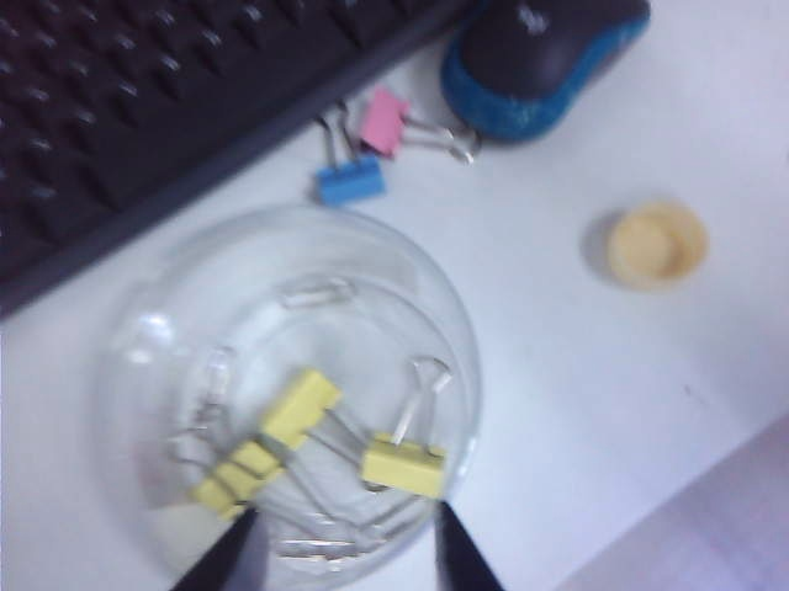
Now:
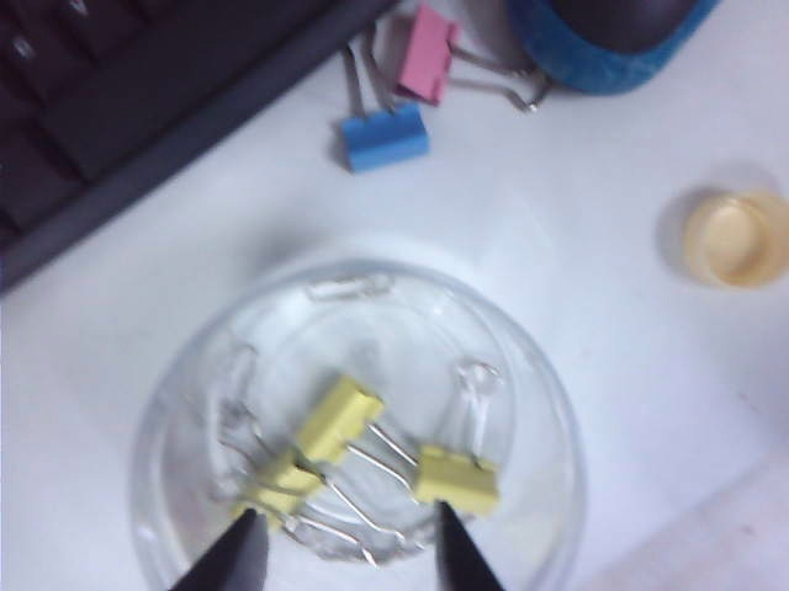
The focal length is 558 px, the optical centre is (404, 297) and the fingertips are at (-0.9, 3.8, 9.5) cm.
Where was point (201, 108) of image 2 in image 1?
[206, 158]
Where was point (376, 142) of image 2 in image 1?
[342, 180]
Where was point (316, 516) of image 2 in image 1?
[275, 505]
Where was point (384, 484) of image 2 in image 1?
[340, 473]
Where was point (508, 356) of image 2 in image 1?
[456, 352]
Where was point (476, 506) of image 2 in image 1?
[426, 487]
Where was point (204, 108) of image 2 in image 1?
[208, 158]
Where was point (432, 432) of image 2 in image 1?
[385, 422]
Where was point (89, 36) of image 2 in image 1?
[135, 110]
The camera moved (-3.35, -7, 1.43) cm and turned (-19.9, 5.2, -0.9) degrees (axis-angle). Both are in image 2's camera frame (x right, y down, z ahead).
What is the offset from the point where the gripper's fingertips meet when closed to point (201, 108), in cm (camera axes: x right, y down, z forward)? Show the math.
Same point in image 1: (206, 158)
Lens distortion: small
With the camera's turn undone = (206, 158) rotated by (19.9, -5.2, 0.9) degrees = (110, -94)
Shift in y = -94 − 108 = -202 px
Pixels from centre = -94 − 297 = -391 px
Depth = (focal length × move down − pixels from centre × move ahead) ÷ shift = (558 × (-7) − (-391) × 1.43) ÷ (-202) = (-3906 − (-559.13)) ÷ (-202) = -3346.87 ÷ (-202) = 16.6 cm
Right of the camera = (x − centre x) × depth ÷ focal length = (201 − 404) × 16.6 ÷ 558 = -6.0 cm
Down from the camera = (y − centre y) × depth ÷ focal length = (108 − 297) × 16.6 ÷ 558 = -5.6 cm
From the fingertips = (right, down, depth) − fingertips = (-6.0, -5.6, 16.6) − (-0.9, 3.8, 9.5) = (-5.1, -9.4, 7.1) cm
Is that point where the fingertips would close? no
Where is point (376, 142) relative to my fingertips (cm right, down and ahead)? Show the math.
Same point in image 1: (342, 180)
Lens distortion: small
With the camera's turn undone = (342, 180) rotated by (19.9, -5.2, 0.9) degrees = (280, -54)
Shift in y = -54 − 142 = -196 px
Pixels from centre = -54 − 297 = -351 px
Depth = (focal length × move down − pixels from centre × move ahead) ÷ shift = (558 × (-7) − (-351) × 1.43) ÷ (-196) = (-3906 − (-501.93)) ÷ (-196) = -3404.07 ÷ (-196) = 17.4 cm
Right of the camera = (x − centre x) × depth ÷ focal length = (376 − 404) × 17.4 ÷ 558 = -0.9 cm
Down from the camera = (y − centre y) × depth ÷ focal length = (142 − 297) × 17.4 ÷ 558 = -4.8 cm
From the fingertips = (right, down, depth) − fingertips = (-0.9, -4.8, 17.4) − (-0.9, 3.8, 9.5) = (0.0, -8.6, 7.9) cm
Is that point where the fingertips would close? no
